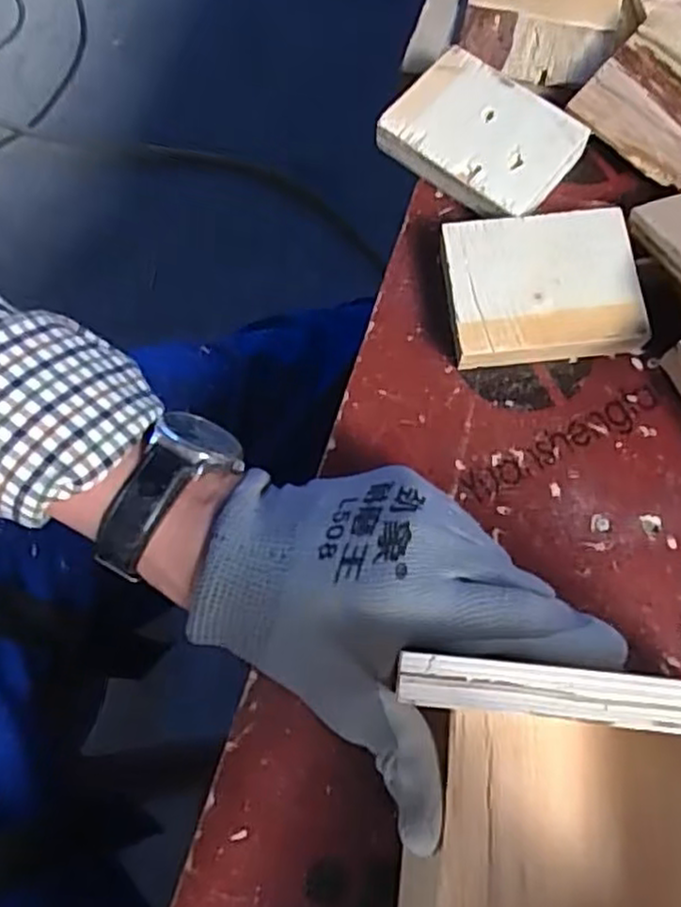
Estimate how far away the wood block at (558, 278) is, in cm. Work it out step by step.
Opposite edges: (447, 301), (639, 282)
Physical span ≈ 9.5 cm
Span in pixels = √((639 − 447)² + (301 − 282)²) = 193 px
Focal length ≈ 720 px
Distance from the camera = focal length × physical span / span in pixels = 720 × 9.5 / 193 = 35.4 cm
